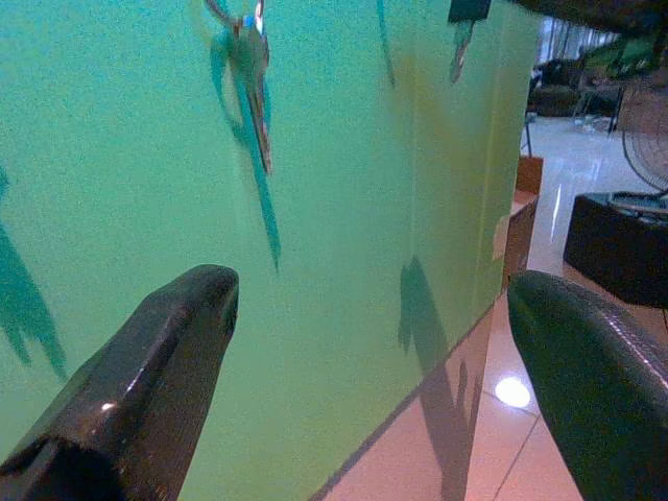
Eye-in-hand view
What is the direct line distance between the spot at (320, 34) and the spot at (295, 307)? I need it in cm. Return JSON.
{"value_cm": 12}
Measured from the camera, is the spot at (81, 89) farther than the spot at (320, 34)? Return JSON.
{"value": false}
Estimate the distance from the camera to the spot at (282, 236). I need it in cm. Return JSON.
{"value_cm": 19}
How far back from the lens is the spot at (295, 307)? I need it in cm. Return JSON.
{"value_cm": 21}
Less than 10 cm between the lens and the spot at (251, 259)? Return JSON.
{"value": false}
